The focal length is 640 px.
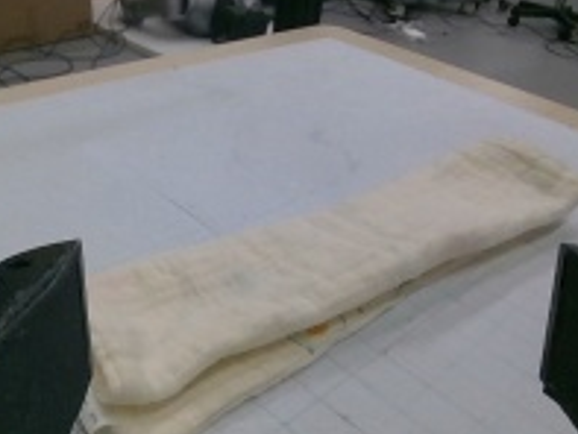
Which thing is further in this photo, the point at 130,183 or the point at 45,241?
the point at 130,183

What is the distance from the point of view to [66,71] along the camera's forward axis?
221.7cm

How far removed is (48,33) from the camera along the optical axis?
238.1 centimetres

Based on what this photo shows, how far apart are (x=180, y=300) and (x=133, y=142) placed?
0.575 feet

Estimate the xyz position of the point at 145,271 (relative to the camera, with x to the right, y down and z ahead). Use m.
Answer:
(-0.060, 0.023, 0.260)

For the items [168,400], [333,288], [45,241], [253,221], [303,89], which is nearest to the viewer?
[168,400]

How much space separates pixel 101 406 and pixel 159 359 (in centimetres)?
2.7

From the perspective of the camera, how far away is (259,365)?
0.243m

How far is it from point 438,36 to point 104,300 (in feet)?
10.427

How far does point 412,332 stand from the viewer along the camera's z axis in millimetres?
279

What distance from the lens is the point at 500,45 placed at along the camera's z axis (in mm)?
3204

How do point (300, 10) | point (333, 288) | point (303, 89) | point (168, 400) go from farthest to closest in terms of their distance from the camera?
point (300, 10) > point (303, 89) > point (333, 288) > point (168, 400)

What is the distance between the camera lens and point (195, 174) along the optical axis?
1.234 ft

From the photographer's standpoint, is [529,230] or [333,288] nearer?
[333,288]

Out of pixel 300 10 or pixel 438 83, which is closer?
pixel 438 83

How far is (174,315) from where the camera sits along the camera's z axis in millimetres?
248

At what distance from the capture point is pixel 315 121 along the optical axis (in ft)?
1.516

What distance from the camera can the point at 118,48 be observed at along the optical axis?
2457 mm

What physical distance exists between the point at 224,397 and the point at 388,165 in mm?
232

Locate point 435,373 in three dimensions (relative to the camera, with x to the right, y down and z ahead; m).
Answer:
(0.059, 0.064, 0.260)

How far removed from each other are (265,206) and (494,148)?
0.478ft

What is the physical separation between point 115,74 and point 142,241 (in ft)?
0.910

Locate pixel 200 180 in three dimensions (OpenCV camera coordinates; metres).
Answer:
(-0.052, -0.021, 0.370)
